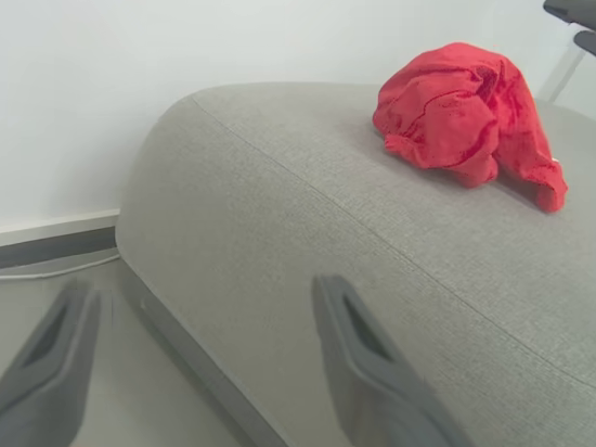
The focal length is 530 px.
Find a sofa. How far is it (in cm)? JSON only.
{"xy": [552, 295], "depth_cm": 39.1}
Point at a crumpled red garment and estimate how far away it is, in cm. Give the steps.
Position in the image: (461, 110)
Edge pixels: (381, 88), (547, 141)
Size in the image = √((547 − 381)² + (141 − 88)²) = 174 px
True size ≈ 15.9 cm
Distance from the camera = focal length × true size / size in the image = 530 × 15.9 / 174 = 48.4 cm
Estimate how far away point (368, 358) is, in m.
0.08
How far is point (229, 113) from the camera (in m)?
0.56
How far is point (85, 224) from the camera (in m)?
0.80
